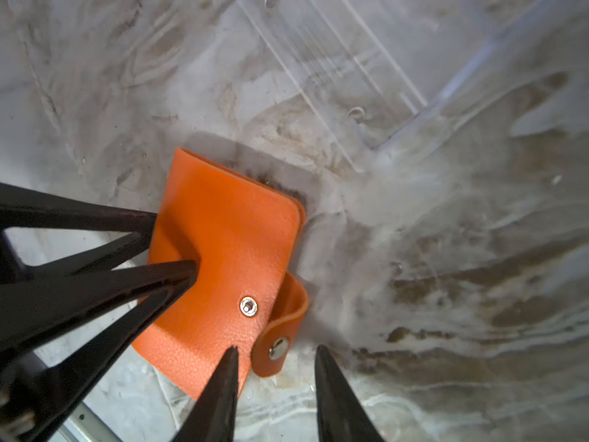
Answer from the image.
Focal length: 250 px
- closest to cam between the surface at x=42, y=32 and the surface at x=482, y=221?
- The surface at x=482, y=221.
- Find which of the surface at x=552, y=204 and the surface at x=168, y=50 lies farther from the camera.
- The surface at x=168, y=50.
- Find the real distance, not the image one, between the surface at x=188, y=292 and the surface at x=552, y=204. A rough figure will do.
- 15 cm.
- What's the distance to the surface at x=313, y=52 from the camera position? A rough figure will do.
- 11 cm.
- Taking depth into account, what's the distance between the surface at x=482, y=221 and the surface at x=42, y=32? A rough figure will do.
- 27 cm.
